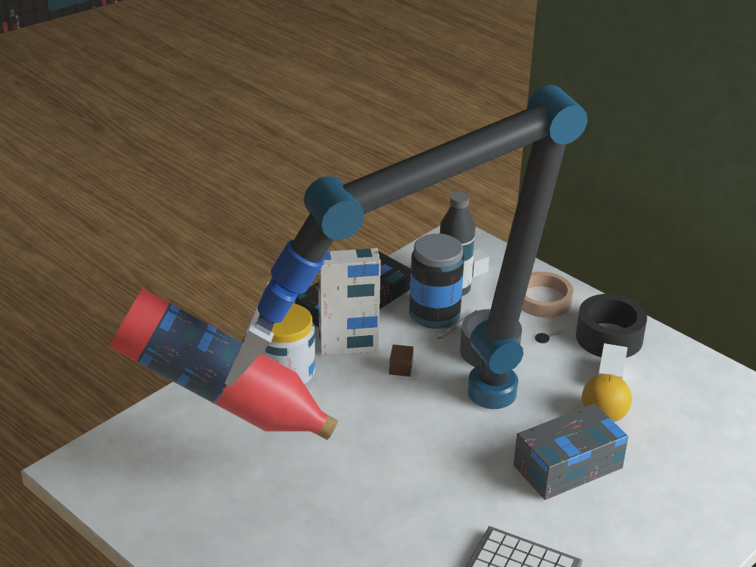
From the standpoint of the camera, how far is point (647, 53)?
2.17 meters

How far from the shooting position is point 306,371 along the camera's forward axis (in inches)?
77.57

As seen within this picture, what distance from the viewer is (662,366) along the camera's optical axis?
2040 millimetres

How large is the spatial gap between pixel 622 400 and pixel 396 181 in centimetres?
51.2

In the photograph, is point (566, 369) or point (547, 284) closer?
point (566, 369)

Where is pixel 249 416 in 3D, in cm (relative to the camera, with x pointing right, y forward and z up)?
(-16.8, 172.2, -17.3)

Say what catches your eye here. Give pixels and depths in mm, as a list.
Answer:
- block (401, 360): 1990 mm

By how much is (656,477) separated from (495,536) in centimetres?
27.0

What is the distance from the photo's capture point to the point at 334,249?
11.770ft

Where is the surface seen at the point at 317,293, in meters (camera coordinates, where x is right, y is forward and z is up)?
(-0.096, 2.114, -0.016)

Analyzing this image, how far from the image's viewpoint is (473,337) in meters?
1.93

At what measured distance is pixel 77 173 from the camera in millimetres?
3874

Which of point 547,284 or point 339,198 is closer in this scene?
point 339,198

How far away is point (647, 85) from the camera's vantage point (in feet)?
7.22

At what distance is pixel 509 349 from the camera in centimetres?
189.3

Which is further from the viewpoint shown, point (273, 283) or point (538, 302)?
point (538, 302)

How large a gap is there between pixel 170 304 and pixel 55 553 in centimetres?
116.3

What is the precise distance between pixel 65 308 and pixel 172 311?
1.72 metres
